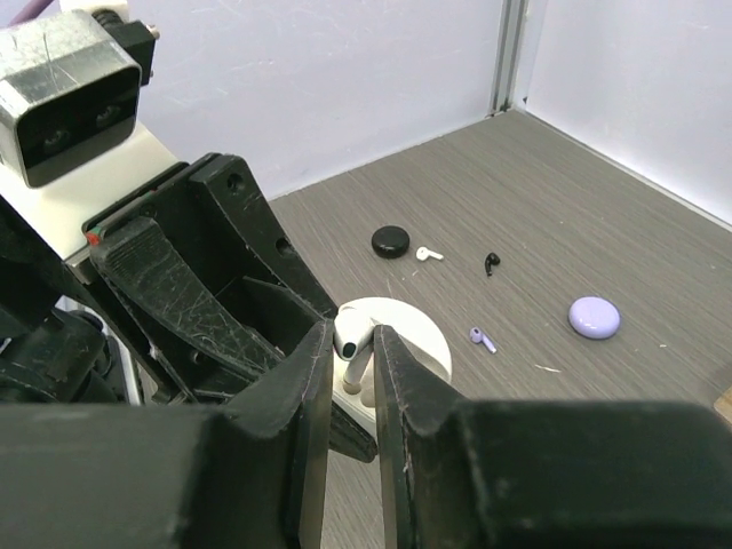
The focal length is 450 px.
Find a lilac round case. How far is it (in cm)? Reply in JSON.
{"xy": [593, 315], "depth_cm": 46.2}
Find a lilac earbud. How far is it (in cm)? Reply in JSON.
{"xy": [476, 336], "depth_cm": 47.0}
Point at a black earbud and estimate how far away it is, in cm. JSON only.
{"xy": [492, 260], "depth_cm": 54.6}
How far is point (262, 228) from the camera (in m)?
0.181
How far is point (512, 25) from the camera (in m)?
0.737
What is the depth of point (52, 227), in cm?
15.2
